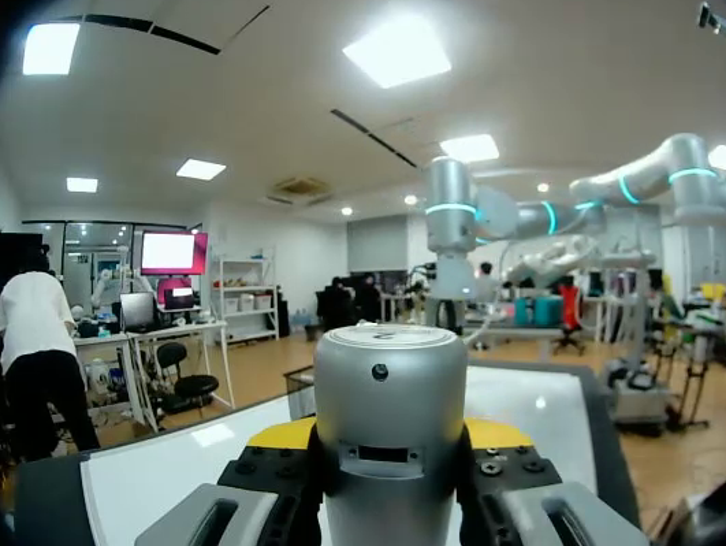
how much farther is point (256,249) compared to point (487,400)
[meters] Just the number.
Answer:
4.73
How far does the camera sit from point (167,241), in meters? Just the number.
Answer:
1.98
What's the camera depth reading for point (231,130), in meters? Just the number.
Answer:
2.60
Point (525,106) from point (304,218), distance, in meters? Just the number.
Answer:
4.79
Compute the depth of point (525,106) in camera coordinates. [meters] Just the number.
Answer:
2.08
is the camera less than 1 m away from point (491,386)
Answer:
yes
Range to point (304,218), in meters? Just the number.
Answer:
6.00
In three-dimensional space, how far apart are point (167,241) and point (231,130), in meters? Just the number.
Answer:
1.39
